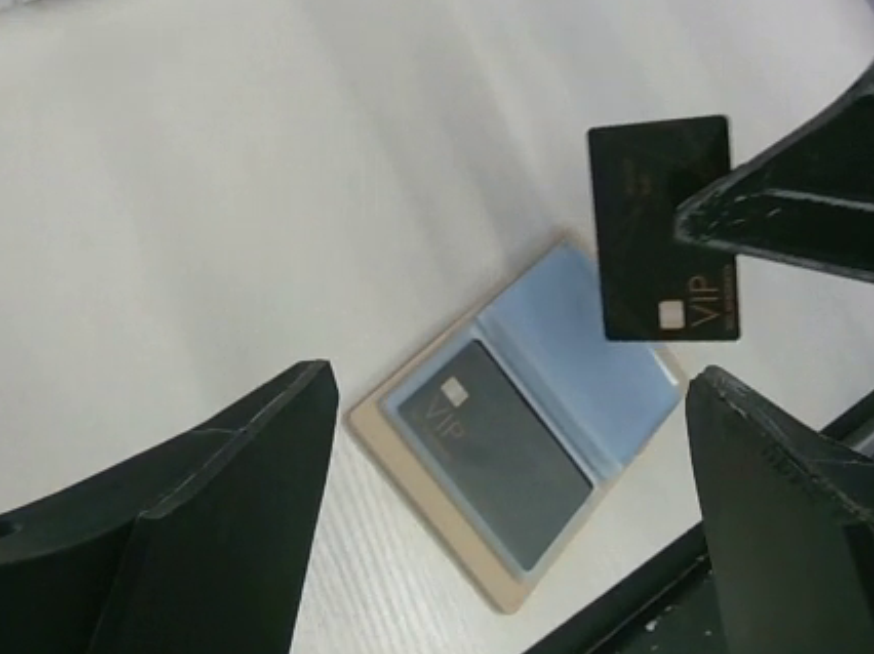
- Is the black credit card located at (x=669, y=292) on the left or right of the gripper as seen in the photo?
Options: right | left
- right
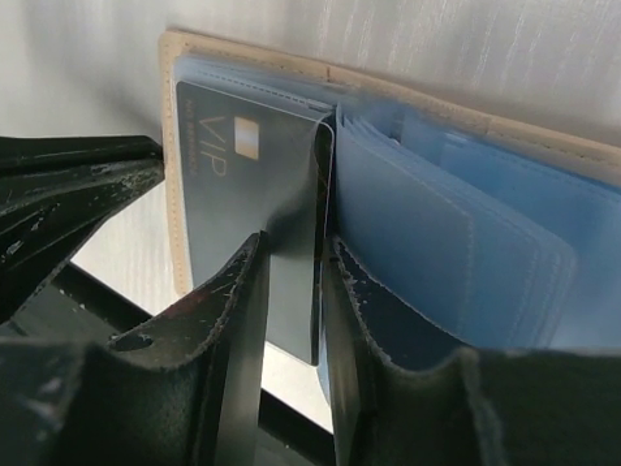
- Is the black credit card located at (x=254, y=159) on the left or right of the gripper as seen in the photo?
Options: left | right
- left
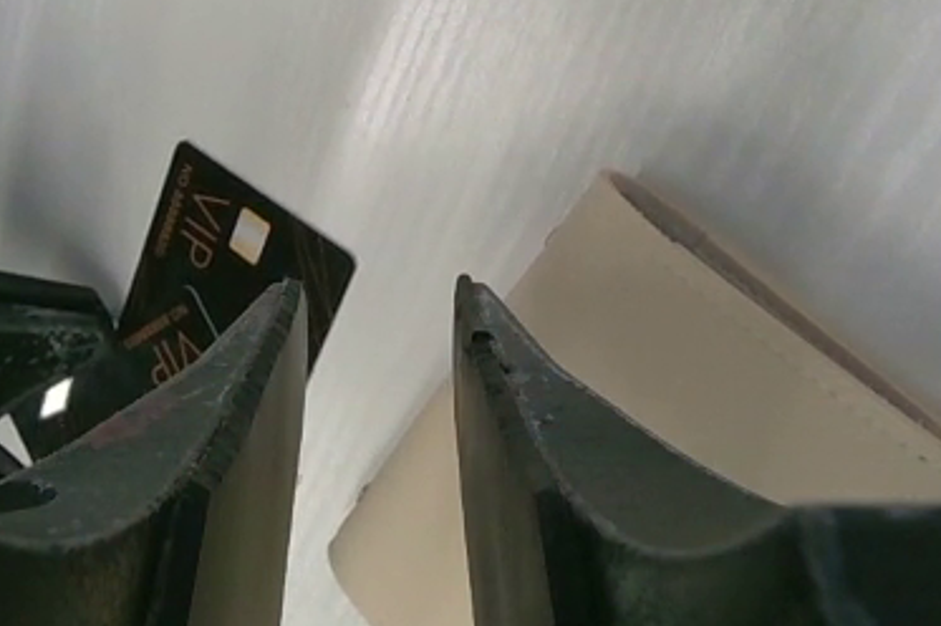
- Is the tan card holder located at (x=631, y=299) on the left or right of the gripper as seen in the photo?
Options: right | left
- right
